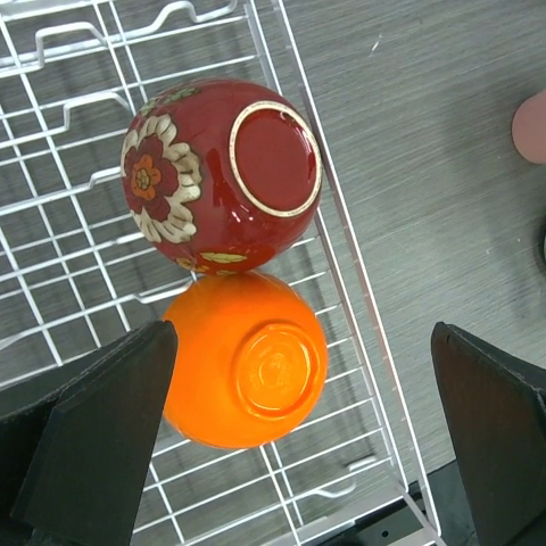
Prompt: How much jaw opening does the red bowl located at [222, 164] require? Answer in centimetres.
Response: About 10.5 centimetres

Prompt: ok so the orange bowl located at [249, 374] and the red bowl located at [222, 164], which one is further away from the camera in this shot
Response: The orange bowl

